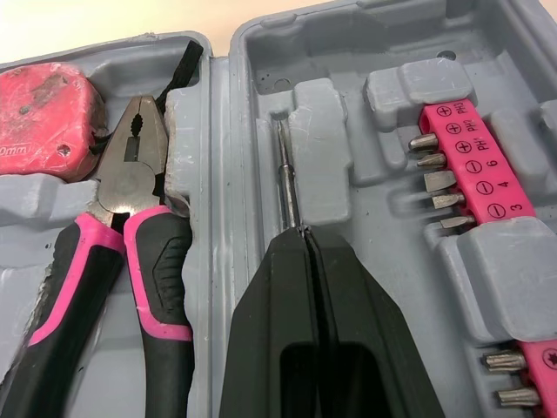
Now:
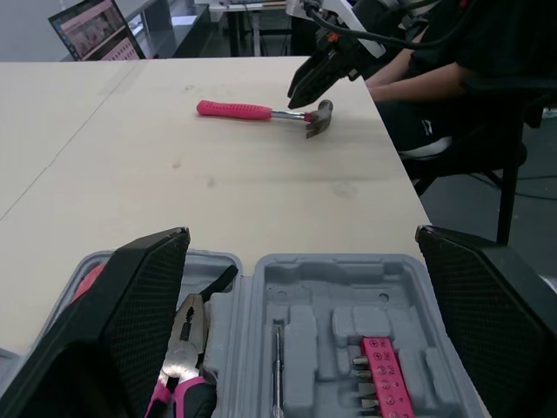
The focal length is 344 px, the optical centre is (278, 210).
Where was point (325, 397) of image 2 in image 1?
[367, 207]
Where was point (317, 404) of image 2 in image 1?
[356, 217]
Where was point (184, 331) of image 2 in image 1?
[129, 149]
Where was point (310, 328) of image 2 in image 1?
[331, 110]
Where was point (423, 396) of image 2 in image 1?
[543, 175]
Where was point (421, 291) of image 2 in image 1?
[519, 21]
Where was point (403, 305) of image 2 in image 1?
[483, 57]
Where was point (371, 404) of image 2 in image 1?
[450, 201]
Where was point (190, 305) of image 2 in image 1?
[135, 112]
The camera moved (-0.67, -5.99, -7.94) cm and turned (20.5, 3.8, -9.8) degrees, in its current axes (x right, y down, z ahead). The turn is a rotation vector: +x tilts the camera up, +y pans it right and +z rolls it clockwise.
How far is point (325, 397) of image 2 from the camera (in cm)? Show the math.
Same point in image 1: (367, 207)
Lens distortion: small
Without the rotation = (367, 207) rotated by (-20.5, -3.8, 9.8) degrees = (337, 348)
Disparity in y = 348 − 397 = -49 px
Pixels from centre = 348 − 210 = 138 px
Depth = (focal length × move down − pixels from centre × move ahead) ÷ disparity = (344 × (-5.99) − 138 × (-7.94)) ÷ (-49) = (-2060.56 − (-1095.72)) ÷ (-49) = -964.84 ÷ (-49) = 19.7 cm
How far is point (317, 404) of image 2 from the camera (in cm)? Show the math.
Same point in image 1: (356, 217)
Lens distortion: small
Without the rotation = (356, 217) rotated by (-20.5, -3.8, 9.8) degrees = (324, 358)
Disparity in y = 358 − 404 = -46 px
Pixels from centre = 358 − 210 = 148 px
Depth = (focal length × move down − pixels from centre × move ahead) ÷ disparity = (344 × (-5.99) − 148 × (-7.94)) ÷ (-46) = (-2060.56 − (-1175.12)) ÷ (-46) = -885.44 ÷ (-46) = 19.2 cm
